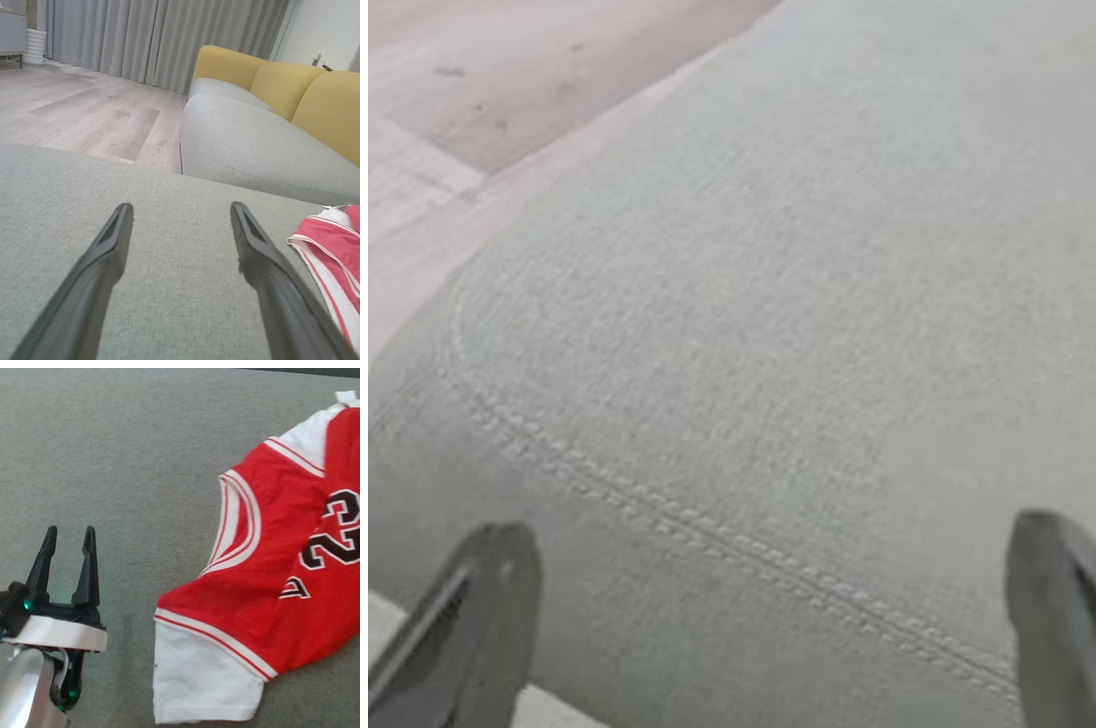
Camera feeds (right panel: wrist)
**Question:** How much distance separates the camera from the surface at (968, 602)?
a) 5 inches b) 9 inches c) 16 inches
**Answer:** c) 16 inches

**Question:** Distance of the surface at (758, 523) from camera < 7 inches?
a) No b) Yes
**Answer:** a) No

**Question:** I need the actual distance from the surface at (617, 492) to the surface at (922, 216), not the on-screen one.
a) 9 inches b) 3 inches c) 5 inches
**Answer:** a) 9 inches

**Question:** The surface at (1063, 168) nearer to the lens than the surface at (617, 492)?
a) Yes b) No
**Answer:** b) No

